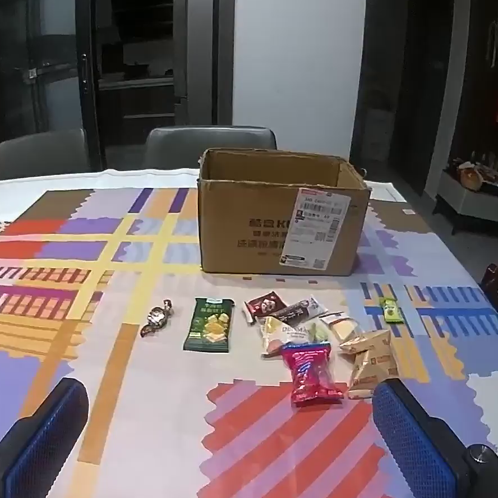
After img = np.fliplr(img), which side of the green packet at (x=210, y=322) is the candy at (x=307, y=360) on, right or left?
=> left
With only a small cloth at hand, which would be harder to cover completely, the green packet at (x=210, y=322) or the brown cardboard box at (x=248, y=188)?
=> the brown cardboard box
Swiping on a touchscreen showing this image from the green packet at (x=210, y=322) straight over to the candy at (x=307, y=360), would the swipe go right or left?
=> right
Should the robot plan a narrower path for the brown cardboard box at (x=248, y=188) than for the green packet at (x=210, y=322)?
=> no
